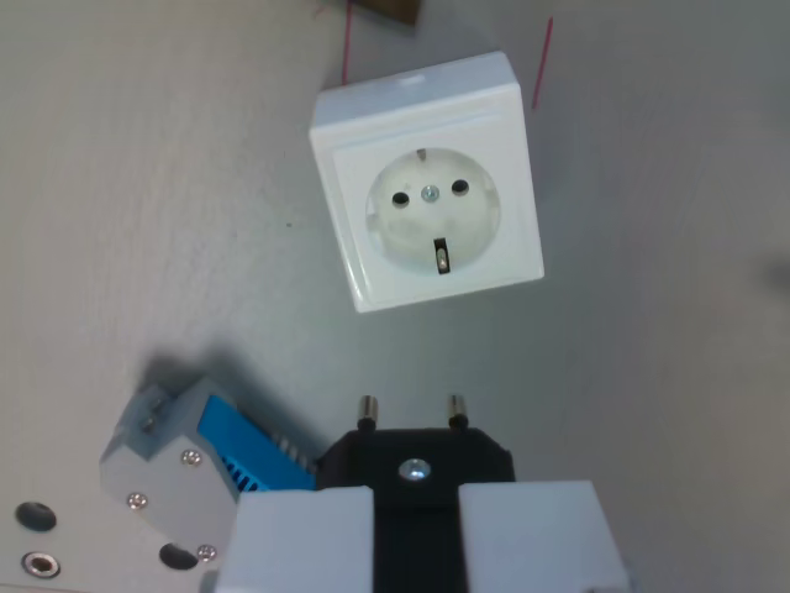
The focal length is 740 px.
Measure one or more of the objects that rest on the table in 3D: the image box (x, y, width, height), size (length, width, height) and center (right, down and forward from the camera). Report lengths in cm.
1. white power socket: [311, 52, 232, 259]; [6.2, 5.9, 5.2]; [1.1, -3.9, 24.2] cm

